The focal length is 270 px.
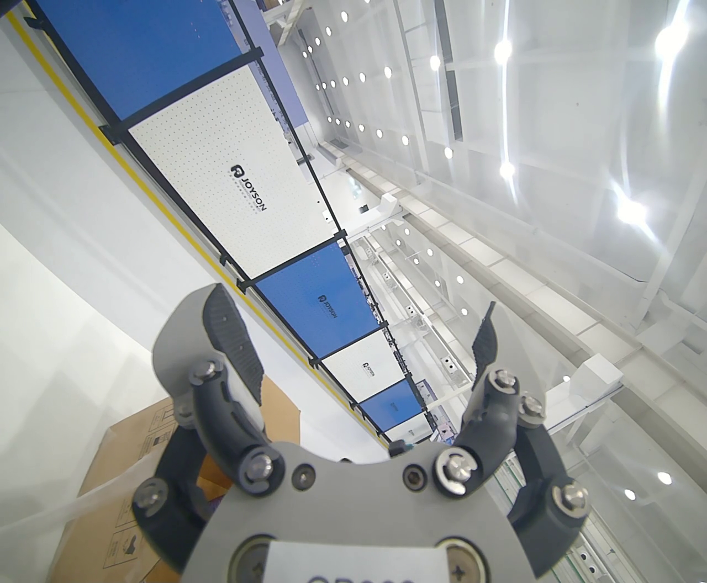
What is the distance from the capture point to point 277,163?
6.916 ft

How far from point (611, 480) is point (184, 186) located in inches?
570.90

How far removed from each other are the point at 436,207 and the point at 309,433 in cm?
1283.4

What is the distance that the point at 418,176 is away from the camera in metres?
13.733

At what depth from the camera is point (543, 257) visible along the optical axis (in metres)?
9.260

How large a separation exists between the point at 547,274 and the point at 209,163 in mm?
10787

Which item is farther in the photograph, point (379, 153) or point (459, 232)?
point (379, 153)

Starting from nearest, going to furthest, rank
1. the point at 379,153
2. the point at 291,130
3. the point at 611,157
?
the point at 291,130, the point at 611,157, the point at 379,153

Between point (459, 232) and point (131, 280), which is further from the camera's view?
point (459, 232)

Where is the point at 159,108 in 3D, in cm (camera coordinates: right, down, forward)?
(-136.9, -124.7, 169.1)

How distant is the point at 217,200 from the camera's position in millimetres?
2133

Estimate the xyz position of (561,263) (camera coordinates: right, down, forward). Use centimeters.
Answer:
(682.9, -95.1, 877.0)

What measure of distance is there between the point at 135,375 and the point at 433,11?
12.636 metres

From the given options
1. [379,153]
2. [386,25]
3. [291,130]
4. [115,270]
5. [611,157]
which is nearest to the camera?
[115,270]

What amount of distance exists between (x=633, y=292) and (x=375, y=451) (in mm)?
8436

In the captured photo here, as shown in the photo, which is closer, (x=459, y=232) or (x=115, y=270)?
(x=115, y=270)

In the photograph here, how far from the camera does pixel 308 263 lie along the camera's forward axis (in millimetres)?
2723

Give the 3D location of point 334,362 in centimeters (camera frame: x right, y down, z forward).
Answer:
(-35.4, 101.0, 372.8)

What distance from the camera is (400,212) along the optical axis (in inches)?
583.93

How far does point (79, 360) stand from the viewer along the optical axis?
0.389 metres

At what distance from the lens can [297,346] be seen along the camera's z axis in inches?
131.48

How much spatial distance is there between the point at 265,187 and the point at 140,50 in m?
1.116

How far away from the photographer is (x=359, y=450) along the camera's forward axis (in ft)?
12.653
